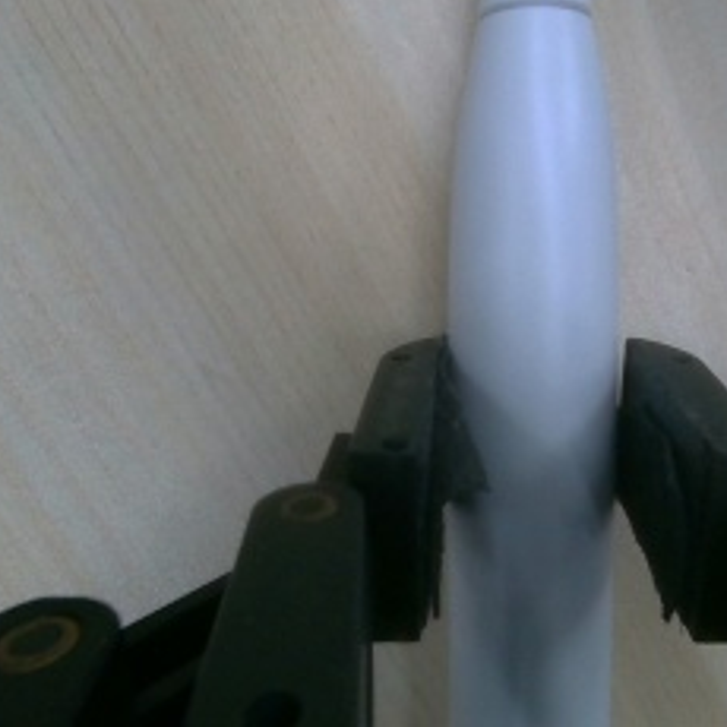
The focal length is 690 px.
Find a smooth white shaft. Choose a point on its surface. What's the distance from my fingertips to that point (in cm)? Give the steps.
Where the fingertips would meet: pixel (524, 387), depth ≈ 11.2 cm
Smooth white shaft: pixel (532, 184), depth ≈ 8.4 cm
Ahead = object depth − fingertip depth = 8.4 − 11.2 = -2.8 cm
Right of the fingertips ≈ -0.1 cm
Down from the fingertips ≈ -2.6 cm
Total distance = √(ahead² + right² + down²) = √((-2.8)² + (-0.1)² + (-2.6)²) = 3.8 cm
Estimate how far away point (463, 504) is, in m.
0.091
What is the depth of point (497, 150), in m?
0.085
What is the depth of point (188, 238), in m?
0.111
